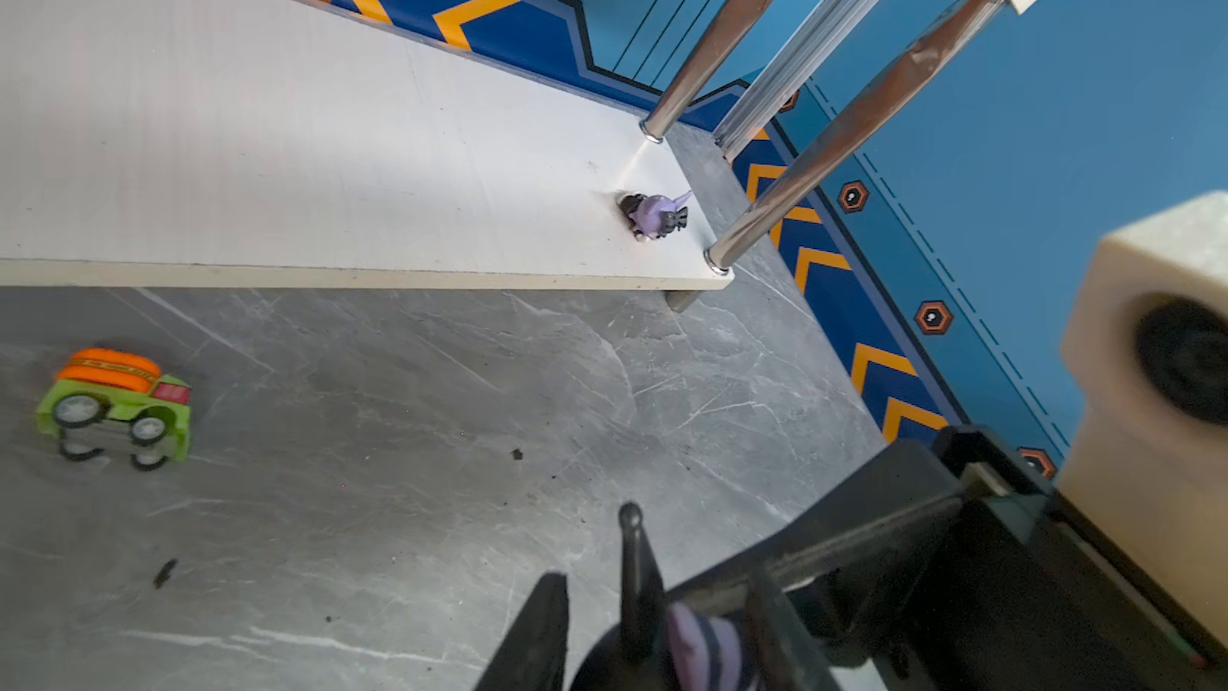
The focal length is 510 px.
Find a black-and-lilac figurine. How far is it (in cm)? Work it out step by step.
Position in the image: (655, 214)
Endpoints: (627, 217), (687, 214)
Size in the image = √((687 − 627)² + (217 − 214)²) = 60 px
Actual size ≈ 5.0 cm
Distance = focal length × actual size ÷ size in the image = 510 × 5.0 ÷ 60 = 42.5 cm
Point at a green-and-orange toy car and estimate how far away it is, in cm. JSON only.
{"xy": [116, 403], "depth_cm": 20.8}
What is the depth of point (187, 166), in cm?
23.5
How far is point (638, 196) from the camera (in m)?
0.426
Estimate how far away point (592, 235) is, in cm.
39.1
